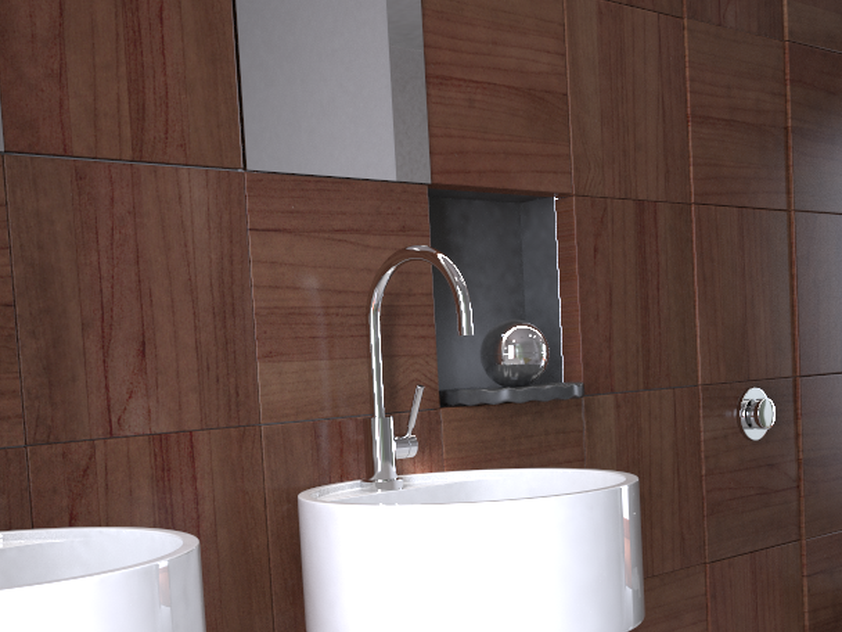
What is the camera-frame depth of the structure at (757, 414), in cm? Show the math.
Edges: (757, 386), (757, 441)
Real span across the line of sight ≈ 10.0 cm
Span in pixels = 441 - 386 = 55 px
Focal length ≈ 1230 px
Depth = focal length × real span / span in pixels = 1230 × 10.0 / 55 = 223.6 cm
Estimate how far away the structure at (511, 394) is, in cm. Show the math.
Edges: (440, 399), (583, 390)
Real span across the line of sight ≈ 21.7 cm
Span in pixels = √((583 - 440)² + (399 - 390)²) = 143 px
Depth = focal length × real span / span in pixels = 1230 × 21.7 / 143 = 186.7 cm
